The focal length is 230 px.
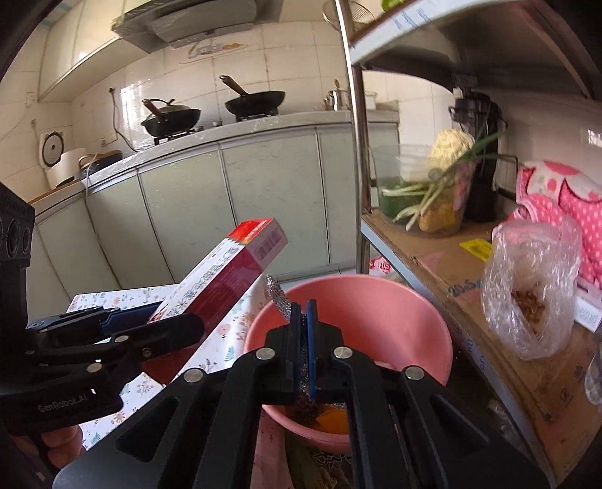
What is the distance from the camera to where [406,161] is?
350 millimetres

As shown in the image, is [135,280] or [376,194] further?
[135,280]

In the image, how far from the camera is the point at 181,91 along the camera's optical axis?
3.536ft

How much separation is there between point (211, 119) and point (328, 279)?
54.15 inches

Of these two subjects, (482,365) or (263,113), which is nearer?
(482,365)

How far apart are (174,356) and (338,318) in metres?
0.261

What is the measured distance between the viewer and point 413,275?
32.5cm

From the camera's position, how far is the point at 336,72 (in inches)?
46.63

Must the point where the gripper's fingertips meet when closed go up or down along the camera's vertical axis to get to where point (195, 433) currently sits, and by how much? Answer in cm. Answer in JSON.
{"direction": "down", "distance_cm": 1.8}

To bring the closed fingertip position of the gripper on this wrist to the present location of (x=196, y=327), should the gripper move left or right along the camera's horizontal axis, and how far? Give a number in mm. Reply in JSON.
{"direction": "left", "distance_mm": 61}

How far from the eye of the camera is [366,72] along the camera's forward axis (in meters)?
0.966

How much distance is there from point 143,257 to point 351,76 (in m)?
1.140

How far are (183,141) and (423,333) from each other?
0.970 m

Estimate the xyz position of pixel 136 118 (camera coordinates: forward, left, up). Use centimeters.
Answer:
(108.3, 111.5, 87.6)

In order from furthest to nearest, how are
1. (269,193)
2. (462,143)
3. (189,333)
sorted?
(269,193), (462,143), (189,333)

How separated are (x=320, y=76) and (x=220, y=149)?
3.004ft

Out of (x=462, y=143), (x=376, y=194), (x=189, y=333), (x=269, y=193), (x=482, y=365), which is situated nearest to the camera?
(x=189, y=333)

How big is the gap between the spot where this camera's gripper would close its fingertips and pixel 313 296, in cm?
18.8

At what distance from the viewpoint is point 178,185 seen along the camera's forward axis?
0.850 meters

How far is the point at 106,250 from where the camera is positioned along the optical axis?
0.892 metres

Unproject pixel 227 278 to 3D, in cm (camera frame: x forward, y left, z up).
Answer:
(13.8, 4.6, -1.9)

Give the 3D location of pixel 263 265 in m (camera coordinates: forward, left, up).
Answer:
(0.159, 0.026, -0.012)

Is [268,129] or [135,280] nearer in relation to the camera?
[268,129]

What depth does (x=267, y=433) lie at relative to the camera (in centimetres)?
19.7

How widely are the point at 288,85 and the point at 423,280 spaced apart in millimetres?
1416

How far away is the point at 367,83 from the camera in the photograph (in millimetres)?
1003

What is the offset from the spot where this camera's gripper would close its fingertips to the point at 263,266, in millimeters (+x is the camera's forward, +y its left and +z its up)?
(29, 28, 24)
